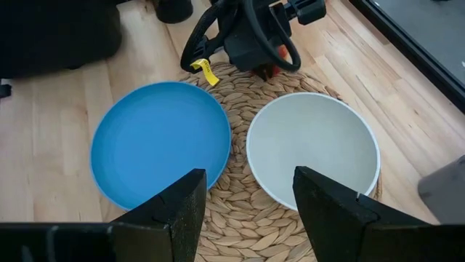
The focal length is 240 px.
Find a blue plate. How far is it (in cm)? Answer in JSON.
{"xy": [162, 137], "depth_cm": 35.3}
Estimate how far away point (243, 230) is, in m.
0.30
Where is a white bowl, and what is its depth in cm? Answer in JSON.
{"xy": [309, 132], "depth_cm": 32.0}
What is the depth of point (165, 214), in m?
0.06
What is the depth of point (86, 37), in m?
0.41
